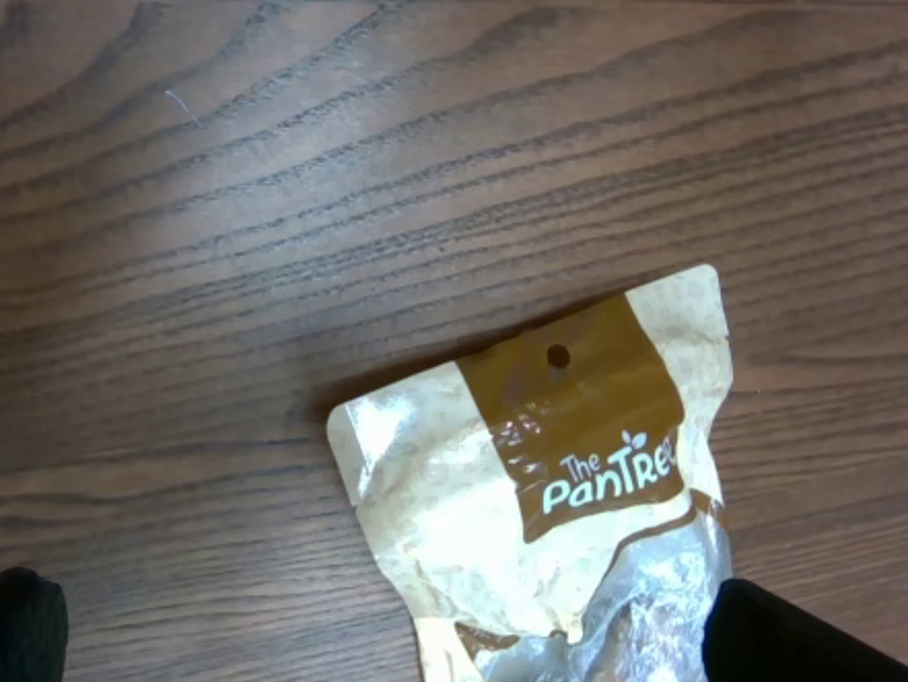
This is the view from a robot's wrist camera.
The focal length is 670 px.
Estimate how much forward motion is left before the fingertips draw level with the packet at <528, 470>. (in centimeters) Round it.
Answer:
9 centimeters along the approach axis.
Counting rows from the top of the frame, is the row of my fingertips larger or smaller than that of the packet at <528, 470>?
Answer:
The row number is larger for the fingertips.
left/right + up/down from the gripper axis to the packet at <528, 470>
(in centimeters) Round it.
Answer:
In the tool frame, pointing the fingers straight at the packet at <528, 470> calls for a shift of 4 centimeters to the right and 4 centimeters down.
